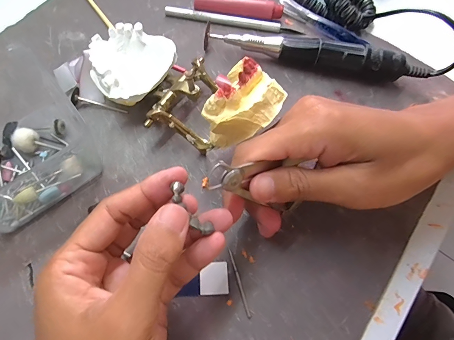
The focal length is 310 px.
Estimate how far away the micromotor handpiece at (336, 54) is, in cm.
27.4
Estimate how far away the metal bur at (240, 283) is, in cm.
20.9
